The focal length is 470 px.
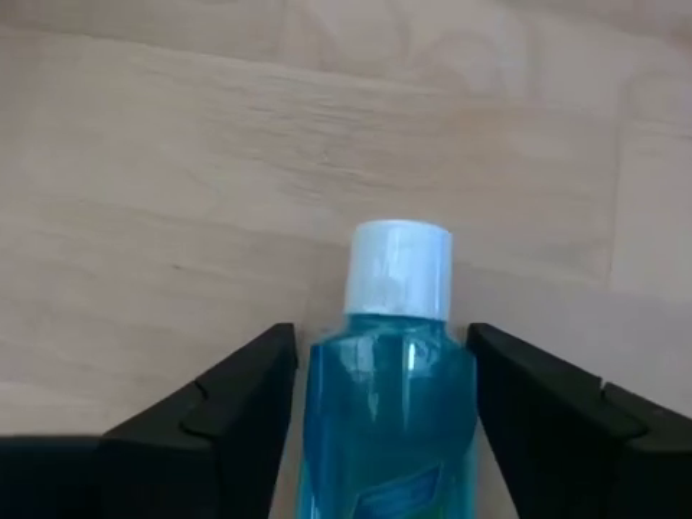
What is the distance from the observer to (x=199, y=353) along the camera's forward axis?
9.2cm

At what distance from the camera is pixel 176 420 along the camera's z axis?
61 millimetres

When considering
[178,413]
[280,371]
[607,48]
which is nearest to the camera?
[178,413]

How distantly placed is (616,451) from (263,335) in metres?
0.063

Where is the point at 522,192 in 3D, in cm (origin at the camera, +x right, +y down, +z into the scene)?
(3.8, -1.4, 10.0)

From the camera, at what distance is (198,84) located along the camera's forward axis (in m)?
0.101

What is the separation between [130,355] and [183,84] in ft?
0.194

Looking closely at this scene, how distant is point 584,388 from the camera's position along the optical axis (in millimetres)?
72

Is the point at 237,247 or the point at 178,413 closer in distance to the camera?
the point at 178,413

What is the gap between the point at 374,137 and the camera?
0.100 meters

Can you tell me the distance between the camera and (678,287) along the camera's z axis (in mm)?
97

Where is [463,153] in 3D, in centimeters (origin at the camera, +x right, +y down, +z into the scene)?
(2.5, -2.3, 10.1)

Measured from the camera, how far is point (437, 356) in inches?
3.47

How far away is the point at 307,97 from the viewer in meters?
0.101

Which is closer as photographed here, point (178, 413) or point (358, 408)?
point (178, 413)

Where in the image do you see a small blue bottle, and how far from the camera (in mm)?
(387, 359), 87 mm

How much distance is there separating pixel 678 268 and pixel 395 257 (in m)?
0.060

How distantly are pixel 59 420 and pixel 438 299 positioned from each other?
79 millimetres
